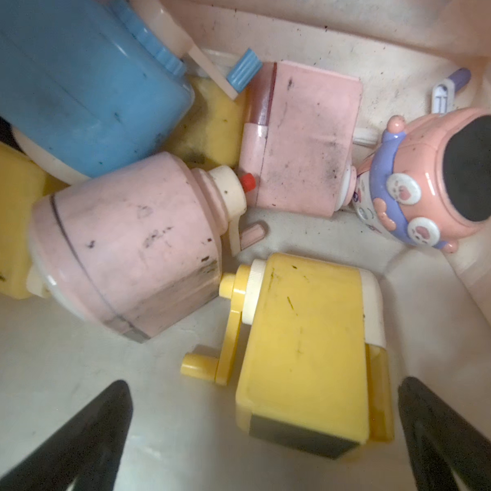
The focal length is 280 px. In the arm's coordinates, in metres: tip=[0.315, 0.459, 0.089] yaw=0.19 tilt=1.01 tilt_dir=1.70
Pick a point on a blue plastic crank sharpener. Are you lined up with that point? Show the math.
Blue plastic crank sharpener: at (45, 85)
Spot straight below the gripper: (260, 401)
Gap right in the picture ~ -0.090 m
Gap up in the picture ~ 0.097 m
Picture right, in the arm's axes = (cos(yaw), sin(yaw)) = (cos(0.19), sin(0.19)) = (0.982, 0.189)
Picture up, in the arm's axes = (-sin(yaw), cos(yaw)) = (-0.189, 0.982)
Move = gap right * picture right + gap up * picture up = -0.090 * (0.982, 0.189) + 0.097 * (-0.189, 0.982) = (-0.107, 0.078) m
New position = tip + move = (0.315, 0.459) + (-0.107, 0.078) = (0.208, 0.537) m
Length of the move = sqrt((-0.107)**2 + 0.078**2) = 0.132 m
Lined up (within 0.02 m)? 0.132 >= 0.02, so no
